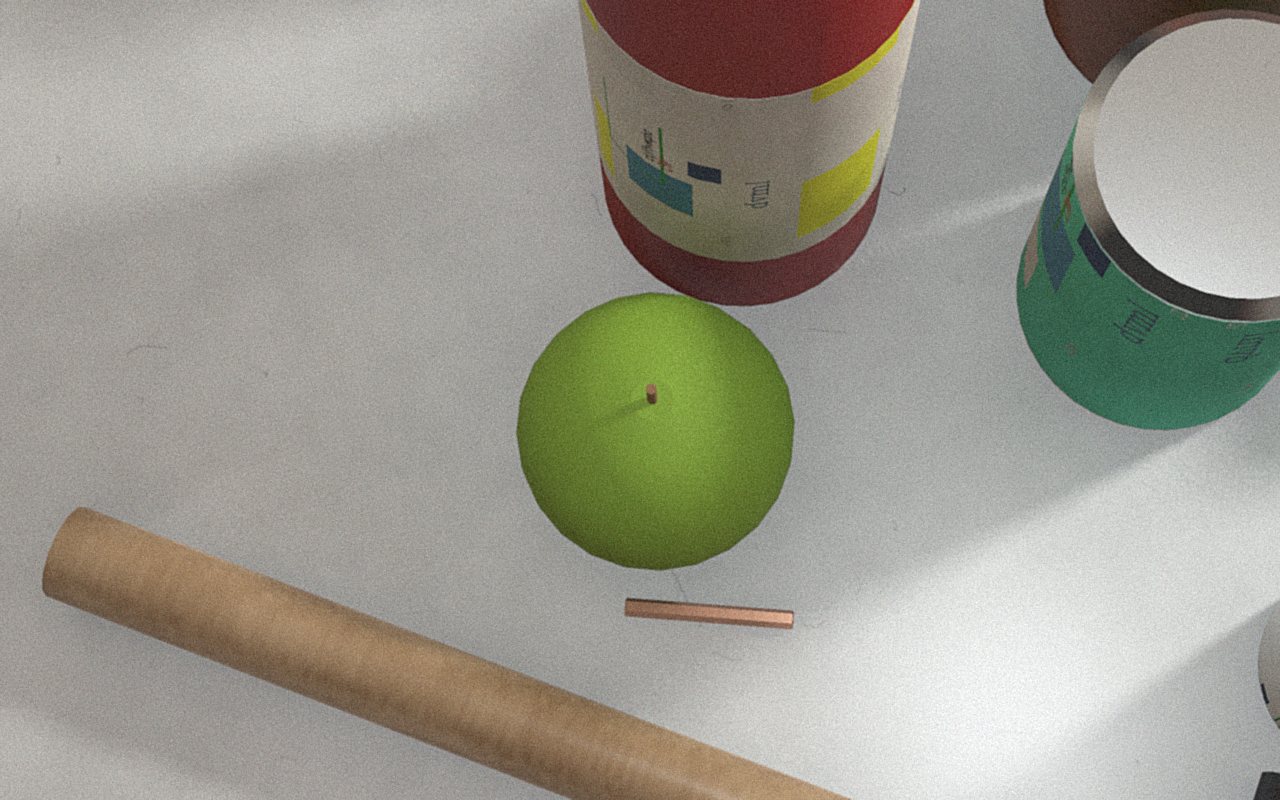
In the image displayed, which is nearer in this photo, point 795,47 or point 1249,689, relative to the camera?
point 795,47

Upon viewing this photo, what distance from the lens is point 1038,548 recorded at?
61.1 centimetres

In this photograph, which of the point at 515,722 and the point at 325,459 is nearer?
the point at 515,722

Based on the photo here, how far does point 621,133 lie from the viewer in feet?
1.775

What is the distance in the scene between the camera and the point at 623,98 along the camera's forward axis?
0.516m

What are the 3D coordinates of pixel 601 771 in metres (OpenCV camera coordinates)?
(-0.009, 0.091, 0.575)

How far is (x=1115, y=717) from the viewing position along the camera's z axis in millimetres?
599

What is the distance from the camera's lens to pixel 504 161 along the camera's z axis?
2.105 ft

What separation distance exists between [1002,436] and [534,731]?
14.7cm

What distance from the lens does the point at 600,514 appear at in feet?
1.847

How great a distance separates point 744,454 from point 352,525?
0.117 m

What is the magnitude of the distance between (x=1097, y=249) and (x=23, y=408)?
0.290m

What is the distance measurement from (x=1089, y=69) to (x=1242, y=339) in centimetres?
13.3

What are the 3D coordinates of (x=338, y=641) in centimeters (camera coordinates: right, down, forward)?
(-7.5, 6.0, 58.4)

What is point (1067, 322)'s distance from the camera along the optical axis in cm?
57.4

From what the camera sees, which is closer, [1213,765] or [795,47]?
[795,47]

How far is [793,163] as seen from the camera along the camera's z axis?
52.5 centimetres
